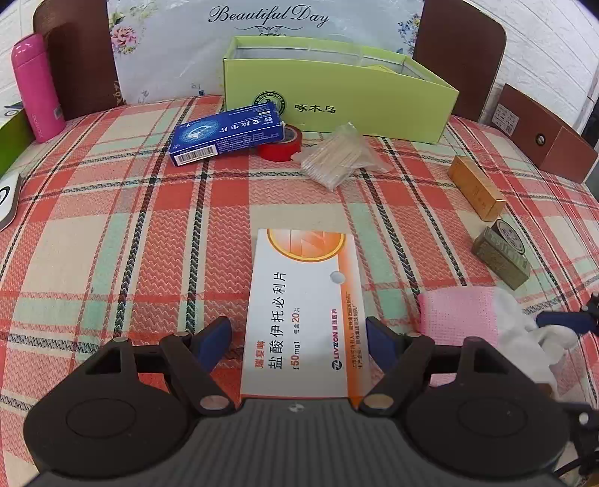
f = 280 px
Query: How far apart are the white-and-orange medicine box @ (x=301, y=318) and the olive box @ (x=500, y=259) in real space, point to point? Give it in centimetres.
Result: 19.1 centimetres.
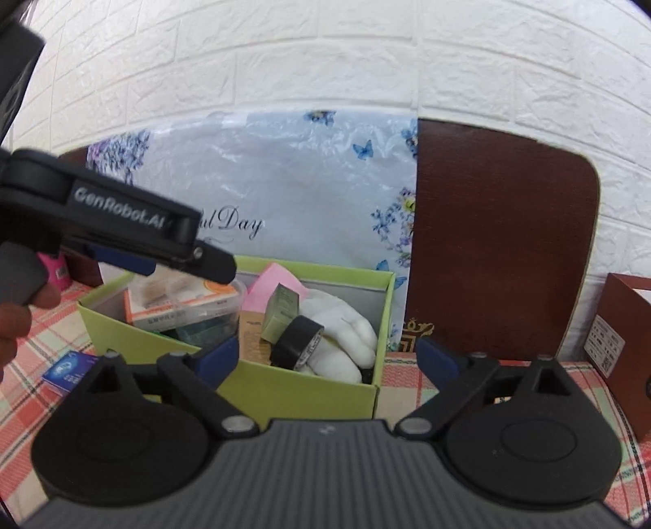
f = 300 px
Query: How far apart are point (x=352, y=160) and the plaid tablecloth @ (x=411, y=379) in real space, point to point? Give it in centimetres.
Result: 21.7 centimetres.
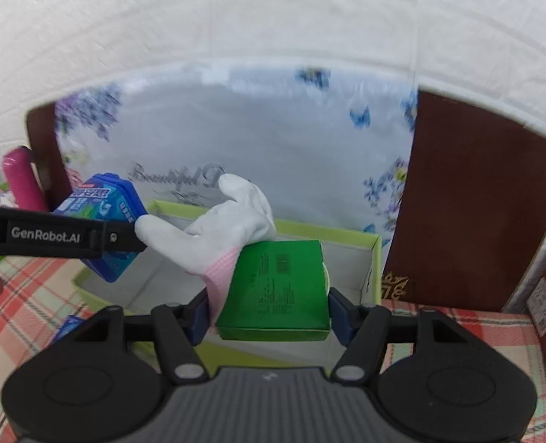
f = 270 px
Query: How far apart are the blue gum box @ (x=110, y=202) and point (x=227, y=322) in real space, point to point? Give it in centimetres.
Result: 11.4 centimetres.
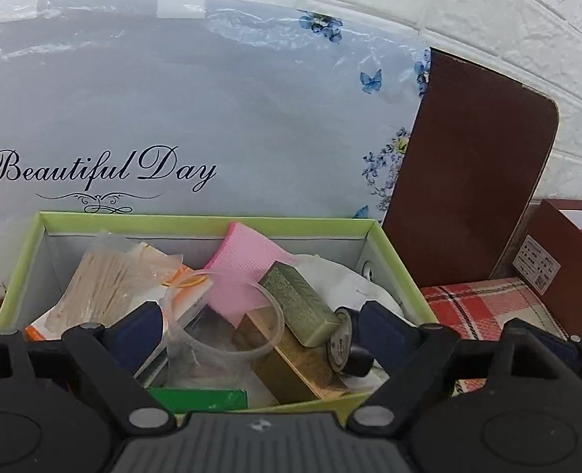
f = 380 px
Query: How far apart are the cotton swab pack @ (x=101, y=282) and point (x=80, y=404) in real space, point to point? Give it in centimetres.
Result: 16.1 centimetres.
